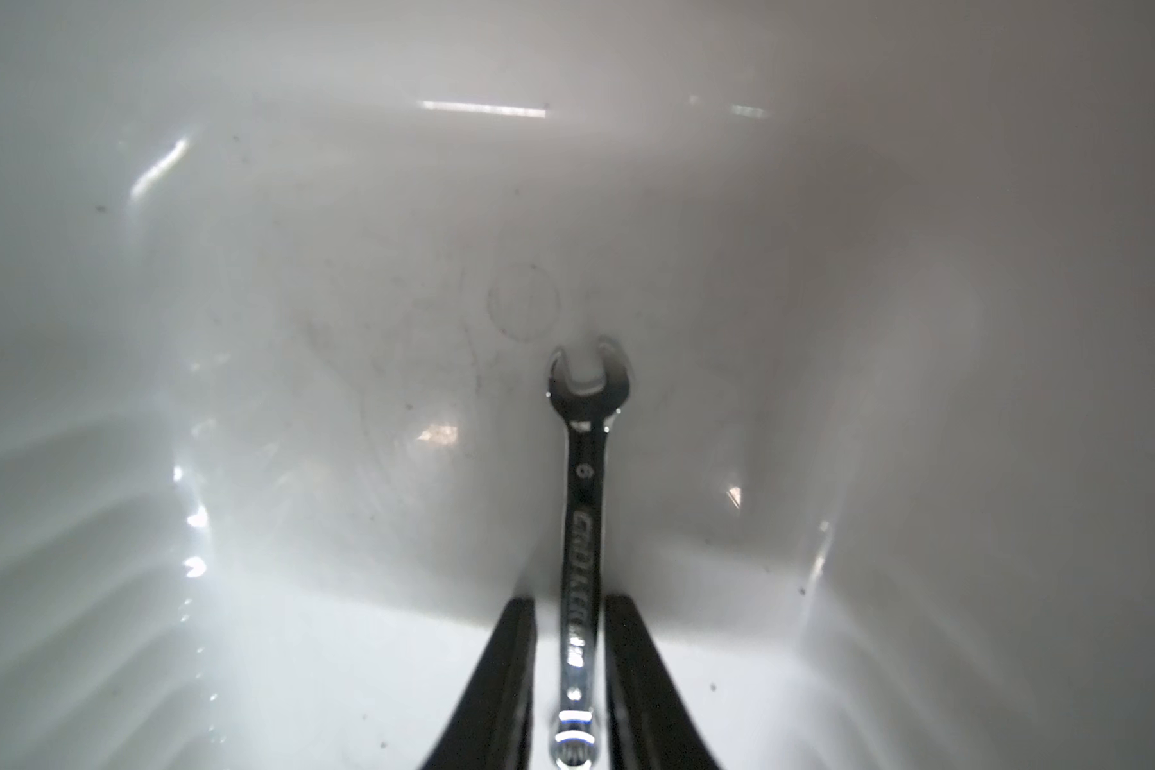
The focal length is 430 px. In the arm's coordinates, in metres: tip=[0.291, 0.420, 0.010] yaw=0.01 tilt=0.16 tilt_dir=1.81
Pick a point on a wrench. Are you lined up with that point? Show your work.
Wrench: pixel (584, 402)
Where the gripper would land: (547, 626)
Gap right in the image ≈ 0.007 m
Gap up in the image ≈ 0.053 m
Image right, in the arm's axes = (cos(yaw), sin(yaw)) = (cos(0.01), sin(0.01)) = (1.000, 0.010)
Image up, in the arm's axes = (-sin(yaw), cos(yaw)) = (-0.010, 1.000)
Move = gap right × image right + gap up × image up = 0.007 × (1.000, 0.010) + 0.053 × (-0.010, 1.000) = (0.006, 0.053) m
Target = tip + move = (0.291, 0.420) + (0.006, 0.053) = (0.297, 0.473) m
Length of the move = √(0.006² + 0.053²) = 0.053 m
Lined up (within 0.02 m)? 0.053 ≥ 0.02, so no
